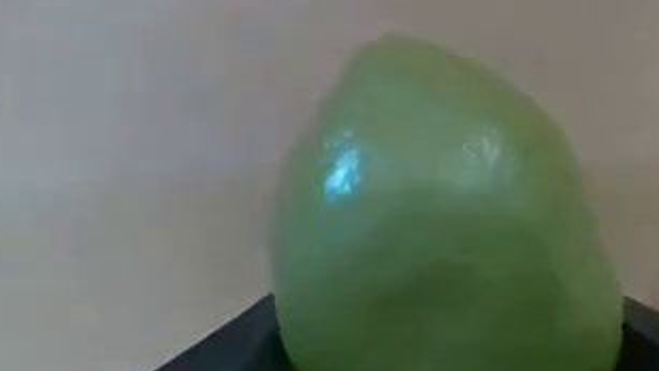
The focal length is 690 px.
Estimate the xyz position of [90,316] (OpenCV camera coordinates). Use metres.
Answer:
(-0.044, 0.024, 0.131)

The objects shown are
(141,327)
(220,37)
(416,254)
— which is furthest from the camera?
(141,327)

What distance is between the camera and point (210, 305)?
0.128m

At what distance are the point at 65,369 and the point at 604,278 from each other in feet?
0.335

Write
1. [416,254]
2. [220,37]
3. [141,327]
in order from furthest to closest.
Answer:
[141,327]
[220,37]
[416,254]

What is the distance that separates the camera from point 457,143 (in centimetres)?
8.0

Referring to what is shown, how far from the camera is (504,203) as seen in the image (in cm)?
7.9

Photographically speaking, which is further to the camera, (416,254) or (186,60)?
(186,60)

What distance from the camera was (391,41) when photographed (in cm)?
10.6

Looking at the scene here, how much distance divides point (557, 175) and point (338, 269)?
0.029 metres

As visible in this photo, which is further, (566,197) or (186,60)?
(186,60)

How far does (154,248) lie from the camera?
0.410 ft

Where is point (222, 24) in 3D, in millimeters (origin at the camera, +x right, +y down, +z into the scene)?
(-16, -25, 110)

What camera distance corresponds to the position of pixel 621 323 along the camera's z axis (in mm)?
89

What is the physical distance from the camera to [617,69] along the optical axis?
10.5cm

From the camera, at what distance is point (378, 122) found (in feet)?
0.272

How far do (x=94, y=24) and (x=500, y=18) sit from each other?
0.063 m

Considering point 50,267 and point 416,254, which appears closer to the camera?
point 416,254

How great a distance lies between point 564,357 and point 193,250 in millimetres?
68

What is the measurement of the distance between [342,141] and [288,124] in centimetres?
3.1

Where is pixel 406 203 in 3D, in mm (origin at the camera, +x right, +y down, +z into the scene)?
(9, 2, 80)

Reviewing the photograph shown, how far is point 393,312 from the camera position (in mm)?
82
